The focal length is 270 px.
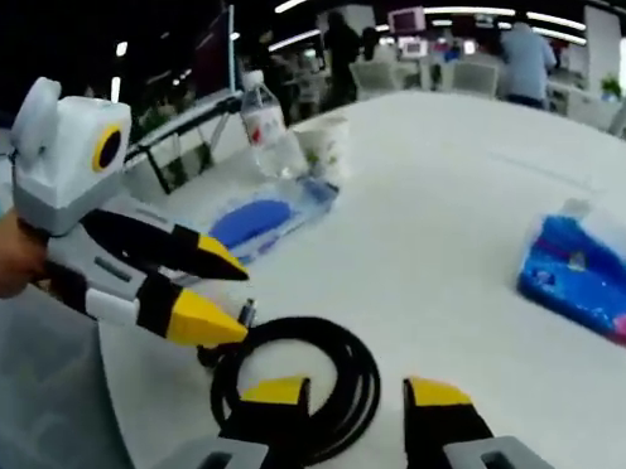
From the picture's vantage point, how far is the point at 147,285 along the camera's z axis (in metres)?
0.12

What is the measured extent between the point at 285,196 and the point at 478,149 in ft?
1.06

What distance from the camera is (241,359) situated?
0.17 meters

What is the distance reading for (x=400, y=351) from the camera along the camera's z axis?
153 mm

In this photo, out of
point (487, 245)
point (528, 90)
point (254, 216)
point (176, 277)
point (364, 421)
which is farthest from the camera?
point (528, 90)

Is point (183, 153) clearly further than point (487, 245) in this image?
Yes

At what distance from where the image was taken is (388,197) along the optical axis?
30.3 cm

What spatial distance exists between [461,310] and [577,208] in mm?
131

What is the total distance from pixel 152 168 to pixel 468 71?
2.60 m

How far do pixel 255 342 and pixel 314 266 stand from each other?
0.09 metres

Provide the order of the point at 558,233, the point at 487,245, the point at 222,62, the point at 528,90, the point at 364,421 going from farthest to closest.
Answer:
the point at 528,90 → the point at 222,62 → the point at 487,245 → the point at 558,233 → the point at 364,421

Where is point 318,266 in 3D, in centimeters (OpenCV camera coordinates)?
(0.5, 2.8, 23.7)

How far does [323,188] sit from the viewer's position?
31.1 centimetres

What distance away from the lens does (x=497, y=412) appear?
0.10 meters

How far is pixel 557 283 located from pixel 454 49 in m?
3.61

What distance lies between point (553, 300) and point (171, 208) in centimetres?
57.8

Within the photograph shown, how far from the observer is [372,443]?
0.362 feet

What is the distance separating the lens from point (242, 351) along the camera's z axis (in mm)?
175

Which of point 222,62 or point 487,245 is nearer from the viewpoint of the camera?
point 487,245

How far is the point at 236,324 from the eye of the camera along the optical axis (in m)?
0.15

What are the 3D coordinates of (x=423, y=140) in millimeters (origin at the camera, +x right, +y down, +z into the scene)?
(194, -176, 436)

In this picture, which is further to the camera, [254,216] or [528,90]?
[528,90]

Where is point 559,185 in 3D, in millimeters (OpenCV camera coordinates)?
(330, -80, 245)
